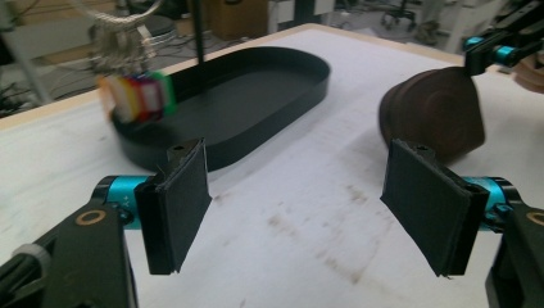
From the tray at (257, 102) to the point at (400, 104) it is 18.0 cm.
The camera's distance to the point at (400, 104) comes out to 23.8 cm.
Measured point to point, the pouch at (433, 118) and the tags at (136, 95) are 27.9 cm apart.
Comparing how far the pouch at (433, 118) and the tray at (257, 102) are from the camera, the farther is the tray.
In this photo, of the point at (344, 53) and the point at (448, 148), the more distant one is the point at (344, 53).
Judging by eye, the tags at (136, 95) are 27.4 cm from the camera.
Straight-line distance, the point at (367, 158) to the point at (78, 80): 209.5 cm.
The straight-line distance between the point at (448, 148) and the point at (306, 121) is 14.7 cm.
